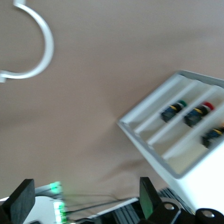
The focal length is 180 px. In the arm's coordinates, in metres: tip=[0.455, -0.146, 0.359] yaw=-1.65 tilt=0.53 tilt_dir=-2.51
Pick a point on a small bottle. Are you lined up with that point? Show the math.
Small bottle: pixel (215, 133)
Going straight down, the gripper lands at: (44, 77)
Offset right in the picture ≈ 0.358 m
Offset up in the picture ≈ -0.116 m
Picture right, in the arm's axes = (cos(yaw), sin(yaw)) = (cos(-1.65), sin(-1.65)) = (-0.079, -0.997)
Picture up, in the arm's axes = (-sin(yaw), cos(yaw)) = (0.997, -0.079)
Move = offset right * picture right + offset up * picture up = 0.358 * (-0.079, -0.997) + (-0.116) * (0.997, -0.079) = (-0.144, -0.348) m
Goal = tip + move = (0.455, -0.146) + (-0.144, -0.348) = (0.311, -0.494) m
Length of the move = sqrt((-0.144)^2 + (-0.348)^2) = 0.377 m
Lined up (within 0.02 m)? 0.377 >= 0.02, so no
